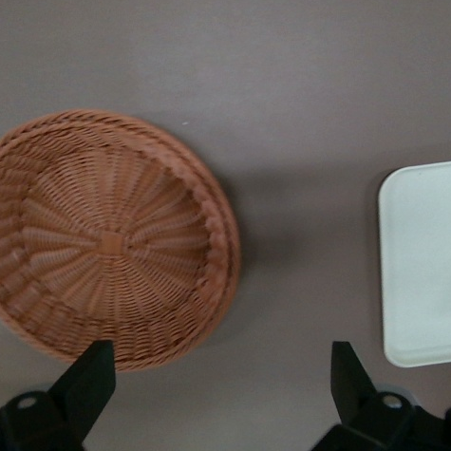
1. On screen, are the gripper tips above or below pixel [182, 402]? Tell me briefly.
The gripper tips appear above pixel [182, 402] in the picture.
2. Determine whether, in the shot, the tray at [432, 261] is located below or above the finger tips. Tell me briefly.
The tray at [432, 261] appears above the finger tips in the shot.
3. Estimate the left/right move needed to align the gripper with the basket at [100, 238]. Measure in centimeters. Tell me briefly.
16.5 cm to the left.
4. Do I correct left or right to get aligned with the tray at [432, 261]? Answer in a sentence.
I'd say right.
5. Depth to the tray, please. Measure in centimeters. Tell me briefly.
Roughly 45.4 cm from the viewpoint.
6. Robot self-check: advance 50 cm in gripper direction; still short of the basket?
no
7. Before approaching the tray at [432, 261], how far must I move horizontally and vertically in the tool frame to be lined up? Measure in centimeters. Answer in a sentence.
It's 23.6 cm to the right and 3.7 cm down.
